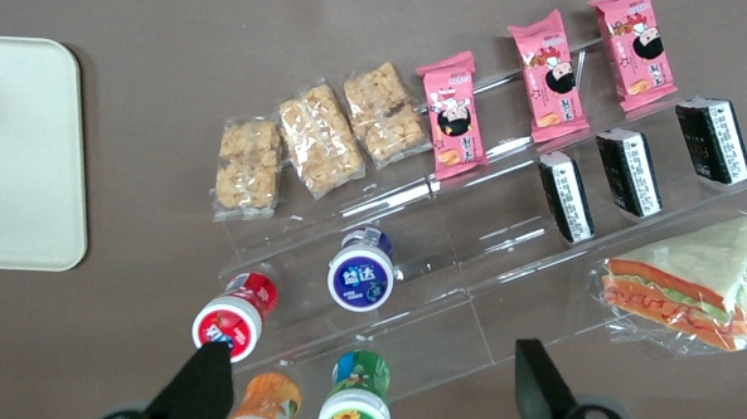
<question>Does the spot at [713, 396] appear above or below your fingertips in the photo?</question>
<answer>The spot at [713, 396] appears below the fingertips in the photo.</answer>
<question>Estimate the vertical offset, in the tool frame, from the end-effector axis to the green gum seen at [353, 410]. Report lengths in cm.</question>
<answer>Go 14.3 centimeters down.</answer>
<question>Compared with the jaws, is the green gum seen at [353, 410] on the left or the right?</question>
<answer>For the green gum seen at [353, 410], it's left.</answer>
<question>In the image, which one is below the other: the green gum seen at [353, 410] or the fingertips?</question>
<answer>The green gum seen at [353, 410] appears below the fingertips in the image.</answer>
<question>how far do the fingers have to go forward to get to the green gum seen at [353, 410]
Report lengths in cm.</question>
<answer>About 18.3 centimeters.</answer>
